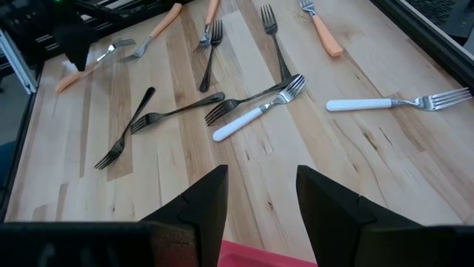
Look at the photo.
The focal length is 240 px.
Could you estimate how far the pale silver fork at (293,89) is from the fingertips of the gripper?
Options: 58 cm | 30 cm
Answer: 30 cm
wrist camera vertical offset from the tool axis to the orange handle at (331,45)
Options: 5 cm down | 5 cm up
Answer: 5 cm up
Exercise: find the lateral displacement from the fingertips to the orange handle at (331,45).
Options: 14 cm left | 14 cm right
Answer: 14 cm right
Would the gripper still be short of the orange handle at (331,45) after advancing 60 cm in the direction it points?
Options: Yes | No
Answer: No
